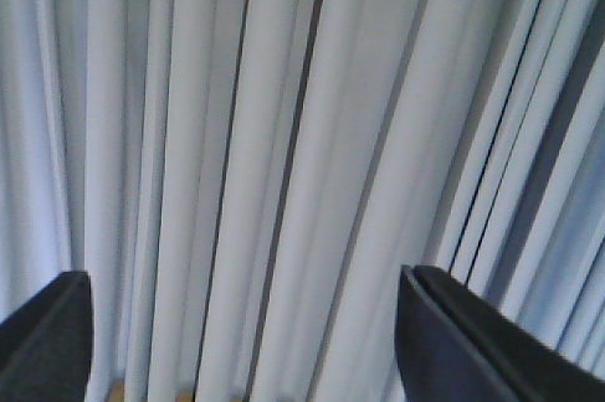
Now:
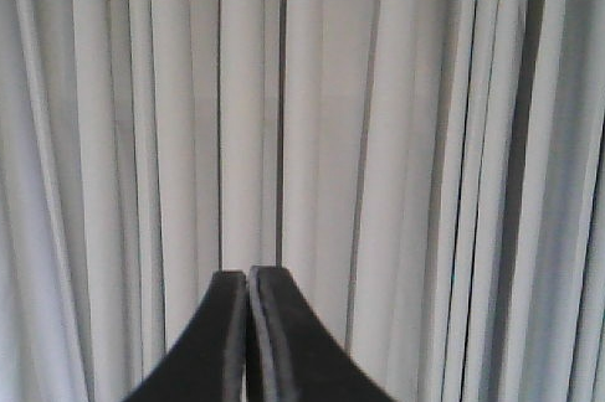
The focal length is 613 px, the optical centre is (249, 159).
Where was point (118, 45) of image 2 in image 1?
out of view
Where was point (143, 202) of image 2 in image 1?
[148, 143]
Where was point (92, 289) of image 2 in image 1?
[89, 219]
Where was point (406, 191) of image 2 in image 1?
[424, 165]
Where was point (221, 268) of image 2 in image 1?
[221, 215]
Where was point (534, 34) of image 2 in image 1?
[601, 22]
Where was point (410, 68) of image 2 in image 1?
[455, 42]
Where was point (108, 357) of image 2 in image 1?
[100, 281]
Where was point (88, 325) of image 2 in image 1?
[83, 249]
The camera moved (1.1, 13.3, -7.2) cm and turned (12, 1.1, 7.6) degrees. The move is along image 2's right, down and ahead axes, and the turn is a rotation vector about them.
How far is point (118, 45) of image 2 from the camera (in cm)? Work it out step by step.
Match in image 1: out of view, so can't triangulate
Estimated depth ~ 103.5 cm
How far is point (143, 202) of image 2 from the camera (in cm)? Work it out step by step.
Match in image 1: (148, 143)
Lens distortion: small
With the camera's turn undone = (148, 143) rotated by (-12, -1.1, -7.6) degrees = (141, 287)
Parallax in y = 287 - 202 = 85 px
Pixels from centre = 287 - 159 = 128 px
Depth = (focal length * move down - pixels from centre * move ahead) / parallax = (613 * 13.3 - 128 * (-7.2)) / 85 = (8152.9 - (-921.6)) / 85 = 9074.5 / 85 = 106.8 cm
